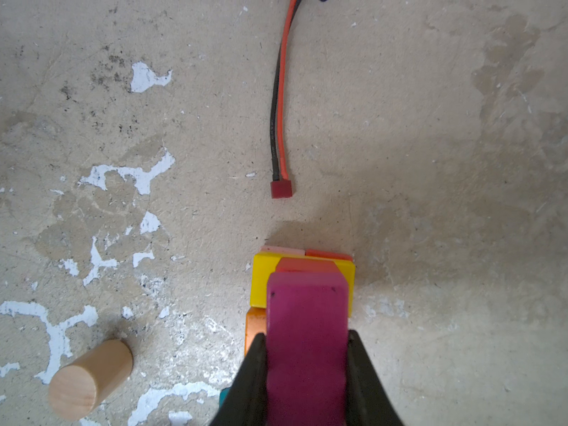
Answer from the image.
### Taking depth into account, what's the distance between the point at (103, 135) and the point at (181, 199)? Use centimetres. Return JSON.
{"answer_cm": 7.2}

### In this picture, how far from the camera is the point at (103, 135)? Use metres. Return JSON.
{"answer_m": 0.182}

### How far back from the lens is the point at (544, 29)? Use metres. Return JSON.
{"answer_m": 0.152}

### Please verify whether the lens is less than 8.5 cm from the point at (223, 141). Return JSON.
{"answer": false}

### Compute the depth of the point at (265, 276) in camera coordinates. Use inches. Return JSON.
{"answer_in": 5.4}

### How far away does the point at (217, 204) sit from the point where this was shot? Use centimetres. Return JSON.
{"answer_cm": 17.2}

